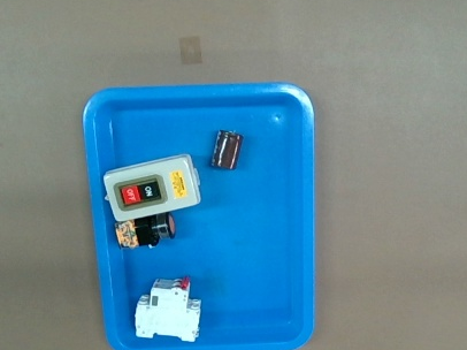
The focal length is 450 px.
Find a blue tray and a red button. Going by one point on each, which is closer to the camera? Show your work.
Blue tray: pixel (243, 244), depth ≈ 57.0 cm
Red button: pixel (130, 192), depth ≈ 49.5 cm
Depths: 49.5 < 57.0
Answer: red button
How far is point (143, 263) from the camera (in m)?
0.57
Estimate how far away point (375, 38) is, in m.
0.52
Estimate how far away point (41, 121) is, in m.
0.53
